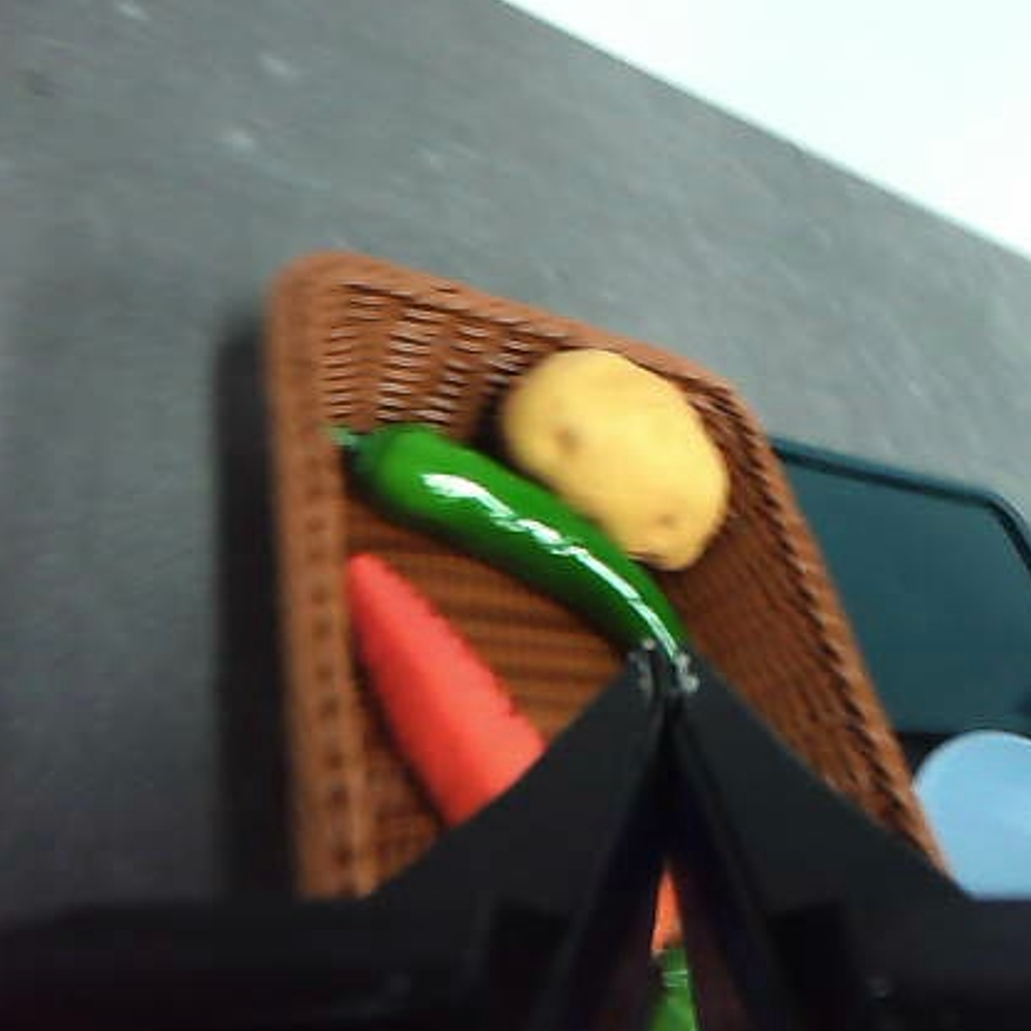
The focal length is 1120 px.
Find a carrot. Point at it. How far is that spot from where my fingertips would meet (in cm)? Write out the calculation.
Where the fingertips would meet: pixel (675, 726), depth ≈ 12.3 cm
Carrot: pixel (438, 710), depth ≈ 30.1 cm
Forward = object depth - fingertip depth = 30.1 - 12.3 = 17.8 cm
Right of the fingertips ≈ -6.2 cm
Down from the fingertips ≈ 3.9 cm
Total distance = sqrt(forward^2 + right^2 + down^2) = sqrt(17.8^2 + (-6.2)^2 + 3.9^2) = 19.2 cm
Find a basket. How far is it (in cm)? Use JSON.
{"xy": [322, 606], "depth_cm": 26.7}
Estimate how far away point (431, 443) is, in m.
0.358
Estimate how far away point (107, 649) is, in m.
0.297
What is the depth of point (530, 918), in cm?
6.5
